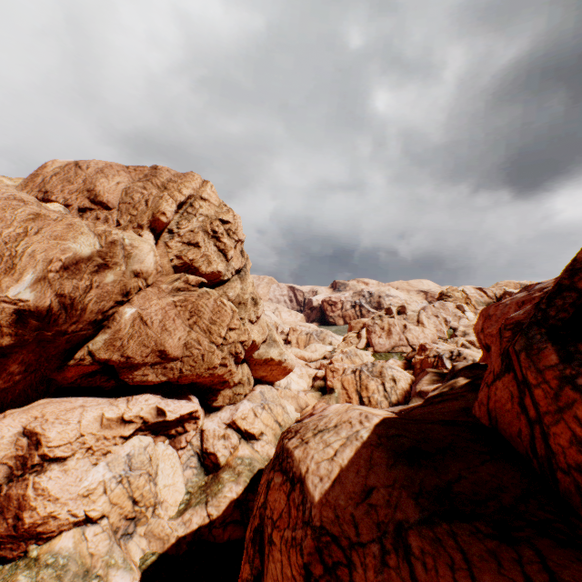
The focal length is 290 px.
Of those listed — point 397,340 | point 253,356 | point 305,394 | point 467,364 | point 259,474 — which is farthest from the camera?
point 397,340

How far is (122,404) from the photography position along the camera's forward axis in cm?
2333

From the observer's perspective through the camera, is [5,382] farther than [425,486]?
Yes

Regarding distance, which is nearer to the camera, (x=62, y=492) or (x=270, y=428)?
(x=62, y=492)

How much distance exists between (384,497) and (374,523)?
0.73 meters

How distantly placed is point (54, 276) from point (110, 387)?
12.1 m

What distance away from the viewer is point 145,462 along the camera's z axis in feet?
75.6

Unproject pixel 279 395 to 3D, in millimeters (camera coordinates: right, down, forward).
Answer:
(-1470, 13463, 37625)

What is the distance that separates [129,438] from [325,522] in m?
20.5

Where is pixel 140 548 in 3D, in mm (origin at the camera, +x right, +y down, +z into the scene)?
(-11095, 19006, 21453)

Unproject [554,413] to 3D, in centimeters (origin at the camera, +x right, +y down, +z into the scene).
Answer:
(712, 331, 787)

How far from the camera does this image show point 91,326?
2152 cm

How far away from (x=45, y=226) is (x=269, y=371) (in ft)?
86.0

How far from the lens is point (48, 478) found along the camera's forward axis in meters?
18.0

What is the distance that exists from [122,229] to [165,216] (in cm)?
420

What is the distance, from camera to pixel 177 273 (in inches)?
1218

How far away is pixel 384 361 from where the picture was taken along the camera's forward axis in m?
49.3

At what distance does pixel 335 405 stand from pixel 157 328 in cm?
1583

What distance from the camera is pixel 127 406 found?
915 inches

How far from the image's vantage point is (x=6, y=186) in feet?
62.3

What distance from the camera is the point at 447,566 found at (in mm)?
6691

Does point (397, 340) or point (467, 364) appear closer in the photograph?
point (467, 364)

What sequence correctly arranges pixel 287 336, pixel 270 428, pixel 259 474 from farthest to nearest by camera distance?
pixel 287 336 → pixel 270 428 → pixel 259 474
